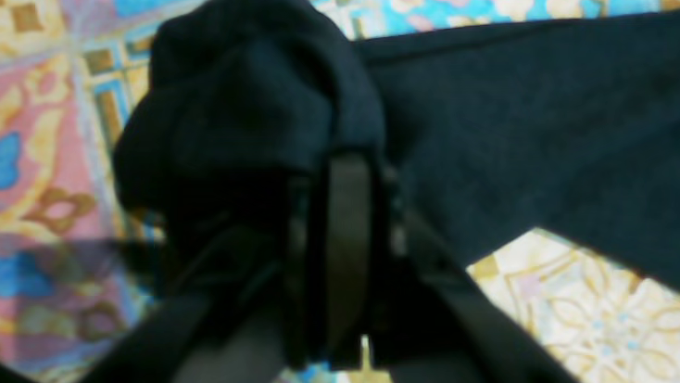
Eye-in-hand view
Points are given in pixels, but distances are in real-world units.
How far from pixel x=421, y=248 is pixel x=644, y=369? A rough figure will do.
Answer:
11cm.
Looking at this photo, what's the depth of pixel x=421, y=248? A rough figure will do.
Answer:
9cm.
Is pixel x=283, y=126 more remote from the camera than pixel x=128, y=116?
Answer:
Nope.
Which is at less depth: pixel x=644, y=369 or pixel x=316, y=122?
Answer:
Pixel x=316, y=122.
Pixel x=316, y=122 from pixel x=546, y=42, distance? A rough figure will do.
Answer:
9cm.
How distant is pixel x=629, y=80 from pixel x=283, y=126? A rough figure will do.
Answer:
12cm.
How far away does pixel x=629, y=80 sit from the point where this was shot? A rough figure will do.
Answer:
16cm.
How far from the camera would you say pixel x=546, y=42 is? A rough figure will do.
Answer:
16cm.
